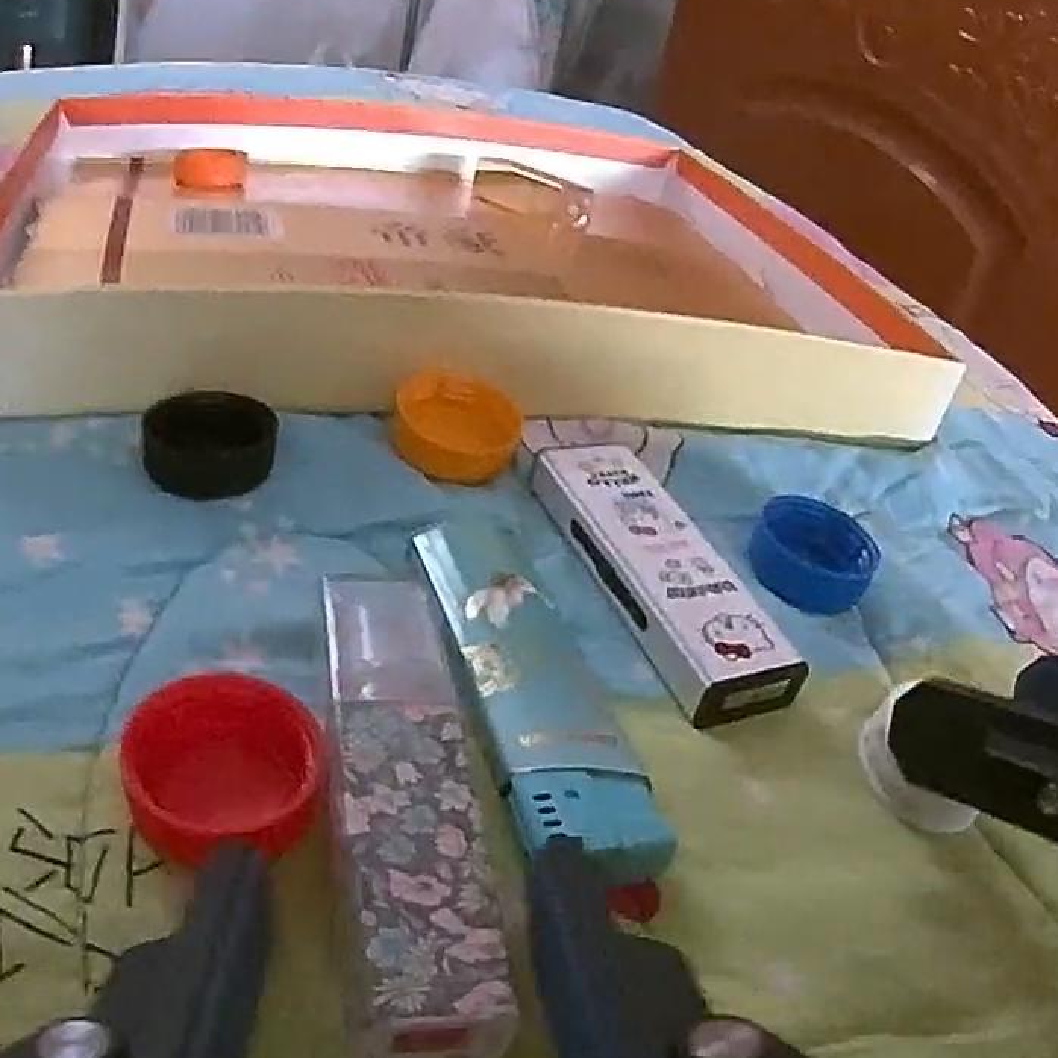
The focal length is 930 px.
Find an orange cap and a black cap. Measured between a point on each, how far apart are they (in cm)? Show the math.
Orange cap: pixel (458, 431), depth ~ 21.7 cm
Black cap: pixel (205, 444), depth ~ 19.9 cm
Gap in the image plane ~ 5.7 cm
Depth gap = 21.7 - 19.9 = 1.8 cm
Total distance = sqrt(gap in the image plane**2 + depth gap**2) = sqrt(5.7**2 + 1.8**2) = 6.0 cm
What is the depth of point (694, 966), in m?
0.130
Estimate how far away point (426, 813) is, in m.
0.123
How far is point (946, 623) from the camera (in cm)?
20.2
